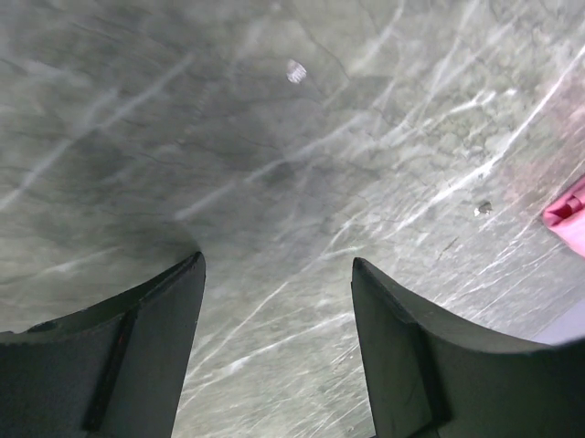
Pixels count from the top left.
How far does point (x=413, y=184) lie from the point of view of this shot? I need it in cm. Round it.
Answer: 18 centimetres
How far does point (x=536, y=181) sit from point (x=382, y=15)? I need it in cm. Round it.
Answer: 20 centimetres
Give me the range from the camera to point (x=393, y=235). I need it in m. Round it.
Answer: 0.21 metres
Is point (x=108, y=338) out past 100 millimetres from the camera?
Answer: no
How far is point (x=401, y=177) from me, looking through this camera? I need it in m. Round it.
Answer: 0.18 metres
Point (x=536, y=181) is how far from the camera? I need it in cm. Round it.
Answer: 25 centimetres
